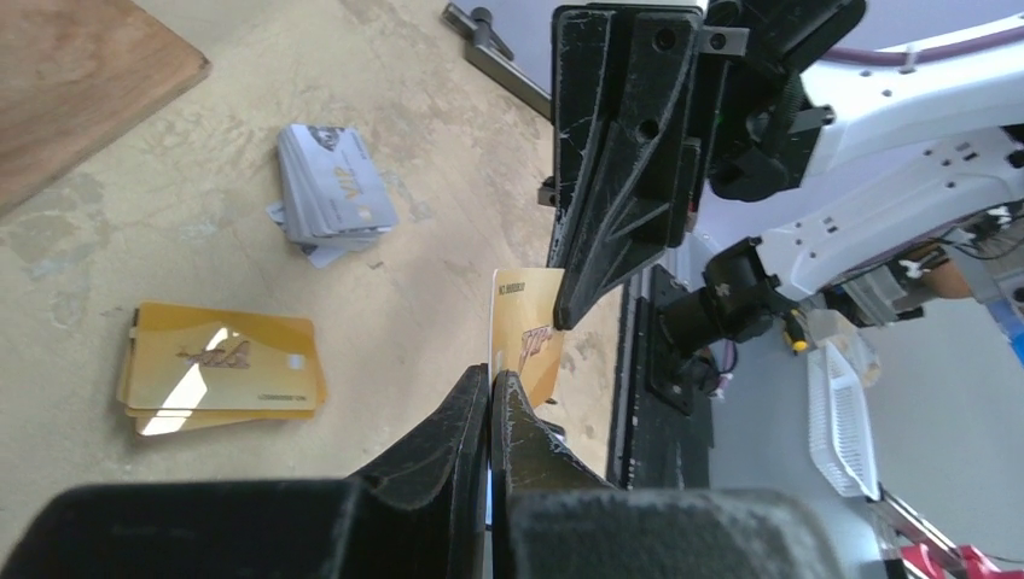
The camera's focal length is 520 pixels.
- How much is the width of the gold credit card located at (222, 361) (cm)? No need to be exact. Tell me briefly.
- The gold credit card located at (222, 361) measures 6 cm across.
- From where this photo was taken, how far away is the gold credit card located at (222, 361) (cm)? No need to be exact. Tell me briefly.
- The gold credit card located at (222, 361) sits 26 cm from the camera.
